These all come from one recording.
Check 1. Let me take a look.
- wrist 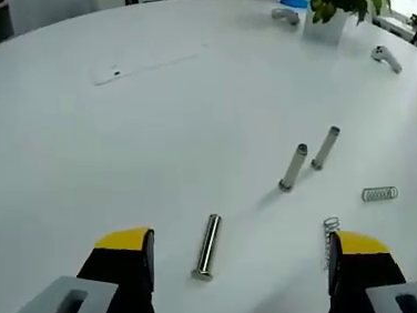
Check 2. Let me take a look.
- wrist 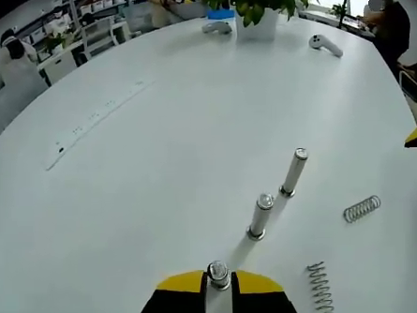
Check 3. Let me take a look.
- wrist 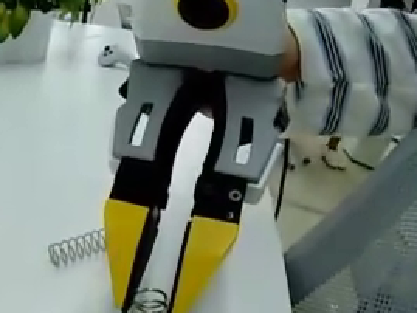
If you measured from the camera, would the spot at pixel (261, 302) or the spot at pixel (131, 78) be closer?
The spot at pixel (131, 78) sits closer.
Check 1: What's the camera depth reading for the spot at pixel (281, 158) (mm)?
I'd say 271 mm.
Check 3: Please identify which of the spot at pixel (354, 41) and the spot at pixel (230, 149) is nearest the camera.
That's the spot at pixel (230, 149).
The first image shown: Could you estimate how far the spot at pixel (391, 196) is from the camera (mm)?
The depth is 226 mm.
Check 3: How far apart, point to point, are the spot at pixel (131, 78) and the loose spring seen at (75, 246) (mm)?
Somewhere around 125 mm.
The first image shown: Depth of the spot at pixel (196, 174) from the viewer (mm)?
Looks like 250 mm.
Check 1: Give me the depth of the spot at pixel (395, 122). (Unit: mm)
It's about 341 mm away.
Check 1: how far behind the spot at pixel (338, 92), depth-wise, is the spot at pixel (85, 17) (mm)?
About 301 mm further away.
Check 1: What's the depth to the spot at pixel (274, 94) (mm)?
Somewhere near 368 mm.
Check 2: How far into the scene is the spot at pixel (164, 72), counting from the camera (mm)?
Estimated at 432 mm.
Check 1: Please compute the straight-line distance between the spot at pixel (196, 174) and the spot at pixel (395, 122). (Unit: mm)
Approximately 385 mm.
